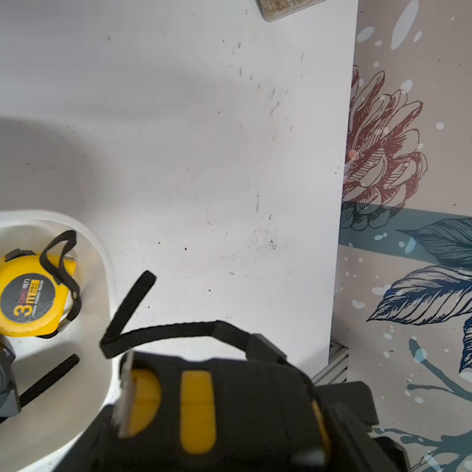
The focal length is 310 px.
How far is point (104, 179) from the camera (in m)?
0.270
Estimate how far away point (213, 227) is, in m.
0.363
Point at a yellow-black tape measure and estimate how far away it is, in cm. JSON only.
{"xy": [29, 284], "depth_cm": 22.0}
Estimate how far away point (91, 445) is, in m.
0.075
